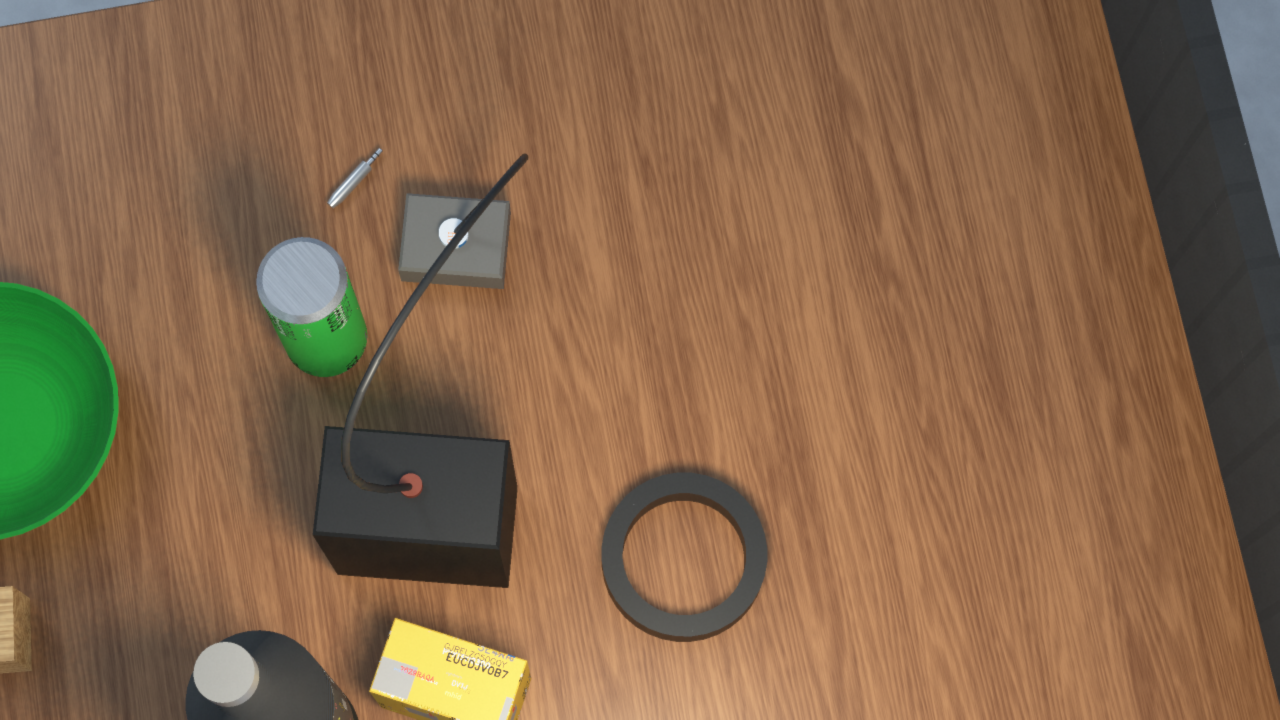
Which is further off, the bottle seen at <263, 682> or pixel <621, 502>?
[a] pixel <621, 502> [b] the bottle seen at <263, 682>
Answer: a
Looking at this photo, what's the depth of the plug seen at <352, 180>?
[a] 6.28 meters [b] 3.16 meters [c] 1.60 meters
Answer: c
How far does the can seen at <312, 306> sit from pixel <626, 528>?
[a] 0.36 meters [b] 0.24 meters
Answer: b
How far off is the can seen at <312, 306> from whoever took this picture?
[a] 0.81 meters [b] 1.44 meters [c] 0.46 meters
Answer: b
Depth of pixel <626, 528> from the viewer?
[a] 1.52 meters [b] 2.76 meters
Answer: a
